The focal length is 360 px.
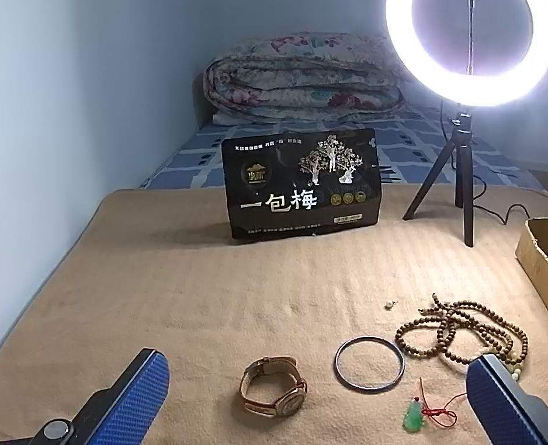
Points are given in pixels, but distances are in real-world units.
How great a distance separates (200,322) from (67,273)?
261 millimetres

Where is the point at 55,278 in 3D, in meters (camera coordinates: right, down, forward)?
(-0.343, 0.078, 0.481)

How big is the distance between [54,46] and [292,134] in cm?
44.4

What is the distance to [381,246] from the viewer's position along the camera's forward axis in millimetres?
513

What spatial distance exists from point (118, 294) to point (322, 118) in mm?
1007

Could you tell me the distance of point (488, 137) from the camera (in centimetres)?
170.1

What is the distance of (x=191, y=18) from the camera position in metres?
1.107

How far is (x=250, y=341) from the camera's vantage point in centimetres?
36.7

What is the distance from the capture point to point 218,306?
1.379 ft

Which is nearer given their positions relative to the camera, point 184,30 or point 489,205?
point 489,205

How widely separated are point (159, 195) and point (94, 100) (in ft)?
0.793

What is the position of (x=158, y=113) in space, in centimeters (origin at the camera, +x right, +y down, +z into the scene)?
(-32.3, -30.2, 92.9)

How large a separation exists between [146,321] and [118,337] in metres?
0.041

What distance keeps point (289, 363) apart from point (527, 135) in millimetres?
2058

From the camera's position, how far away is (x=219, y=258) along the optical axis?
50.9cm

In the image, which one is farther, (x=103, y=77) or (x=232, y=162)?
(x=103, y=77)

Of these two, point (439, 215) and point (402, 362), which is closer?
point (402, 362)

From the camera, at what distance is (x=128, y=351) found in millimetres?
359

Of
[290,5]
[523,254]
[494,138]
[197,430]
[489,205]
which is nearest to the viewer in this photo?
[197,430]

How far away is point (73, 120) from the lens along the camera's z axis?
22.15 inches

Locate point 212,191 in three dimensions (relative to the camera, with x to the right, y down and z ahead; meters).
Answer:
(-0.122, -0.063, 0.705)

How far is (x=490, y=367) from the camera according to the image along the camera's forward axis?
84 millimetres

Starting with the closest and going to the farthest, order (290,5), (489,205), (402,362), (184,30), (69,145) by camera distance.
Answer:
(402,362) → (69,145) → (489,205) → (184,30) → (290,5)
